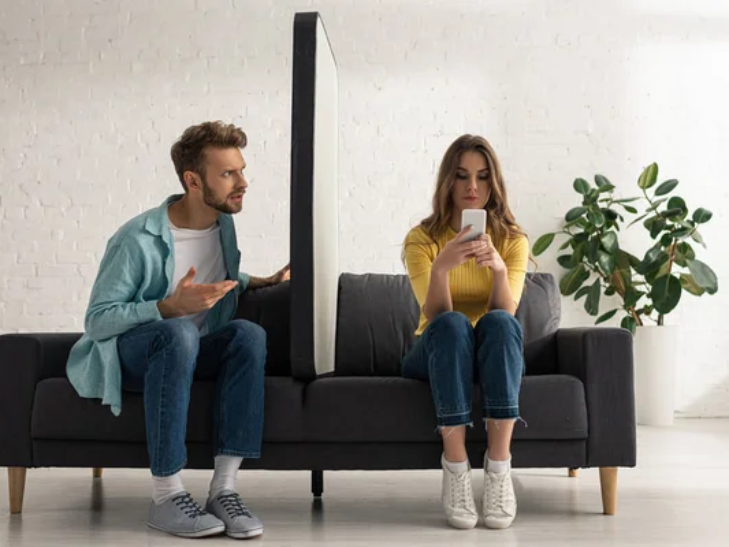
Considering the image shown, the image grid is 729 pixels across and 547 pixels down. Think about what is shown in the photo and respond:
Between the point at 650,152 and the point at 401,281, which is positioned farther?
the point at 650,152

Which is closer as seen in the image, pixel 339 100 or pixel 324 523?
pixel 324 523

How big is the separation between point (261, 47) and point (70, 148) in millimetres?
1186

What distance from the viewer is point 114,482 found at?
11.3ft

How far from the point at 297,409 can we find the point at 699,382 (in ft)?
11.5

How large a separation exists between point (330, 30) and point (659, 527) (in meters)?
3.69

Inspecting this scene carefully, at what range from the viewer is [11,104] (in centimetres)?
554

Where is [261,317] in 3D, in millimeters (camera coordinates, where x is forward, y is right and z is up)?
(3249, -331, -144)

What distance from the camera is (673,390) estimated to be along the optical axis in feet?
17.0

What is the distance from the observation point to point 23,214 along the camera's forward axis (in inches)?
217

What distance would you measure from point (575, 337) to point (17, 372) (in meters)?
1.55

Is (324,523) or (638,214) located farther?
(638,214)

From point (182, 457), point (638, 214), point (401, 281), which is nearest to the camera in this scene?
point (182, 457)

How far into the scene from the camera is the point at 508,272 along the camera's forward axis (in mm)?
2828

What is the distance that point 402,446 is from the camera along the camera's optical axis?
8.77 feet

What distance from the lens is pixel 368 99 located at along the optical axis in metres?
5.52

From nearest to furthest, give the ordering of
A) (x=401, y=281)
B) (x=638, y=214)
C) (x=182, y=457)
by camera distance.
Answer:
(x=182, y=457)
(x=401, y=281)
(x=638, y=214)

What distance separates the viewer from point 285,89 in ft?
18.2

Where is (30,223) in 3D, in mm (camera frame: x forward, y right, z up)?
(5511, -1821, 272)

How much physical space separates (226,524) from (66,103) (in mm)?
3649

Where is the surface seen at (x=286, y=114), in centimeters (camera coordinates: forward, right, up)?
(555, -43, 88)

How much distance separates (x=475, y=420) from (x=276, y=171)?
3.14 meters

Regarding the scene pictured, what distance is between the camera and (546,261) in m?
5.51
